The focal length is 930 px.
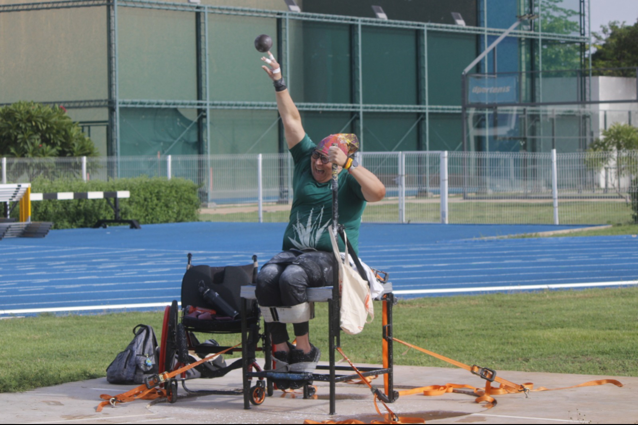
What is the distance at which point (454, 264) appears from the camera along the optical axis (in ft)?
48.8

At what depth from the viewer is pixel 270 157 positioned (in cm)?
3083

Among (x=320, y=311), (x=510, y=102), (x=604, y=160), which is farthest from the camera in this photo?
(x=510, y=102)

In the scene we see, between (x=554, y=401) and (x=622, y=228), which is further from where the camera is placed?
(x=622, y=228)

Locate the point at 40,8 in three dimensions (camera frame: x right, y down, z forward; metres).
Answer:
(-10.76, -7.89, 35.75)

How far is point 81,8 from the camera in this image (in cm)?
3522

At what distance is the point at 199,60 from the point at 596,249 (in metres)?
23.7

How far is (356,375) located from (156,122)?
3164cm

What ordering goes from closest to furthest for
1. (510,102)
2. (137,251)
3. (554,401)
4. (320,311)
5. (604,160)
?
(554,401)
(320,311)
(137,251)
(604,160)
(510,102)

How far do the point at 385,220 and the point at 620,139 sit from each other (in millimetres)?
13414

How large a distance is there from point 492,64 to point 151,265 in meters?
32.0

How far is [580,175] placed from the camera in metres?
25.1

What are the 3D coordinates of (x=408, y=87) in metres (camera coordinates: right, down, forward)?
(4.19, -5.88, 43.44)

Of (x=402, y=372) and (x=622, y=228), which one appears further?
(x=622, y=228)

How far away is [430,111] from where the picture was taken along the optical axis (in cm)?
4347

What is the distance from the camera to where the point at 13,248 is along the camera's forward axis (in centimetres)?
1930

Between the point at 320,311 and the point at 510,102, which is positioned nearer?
the point at 320,311

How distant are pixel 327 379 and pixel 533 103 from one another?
95.9 ft

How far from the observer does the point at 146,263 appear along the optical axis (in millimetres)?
15727

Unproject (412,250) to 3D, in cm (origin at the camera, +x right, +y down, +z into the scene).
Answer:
(179, 72, 1772)

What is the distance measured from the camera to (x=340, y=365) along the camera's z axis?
6.76 m

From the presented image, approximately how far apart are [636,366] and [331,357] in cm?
284

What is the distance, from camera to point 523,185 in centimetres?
2661
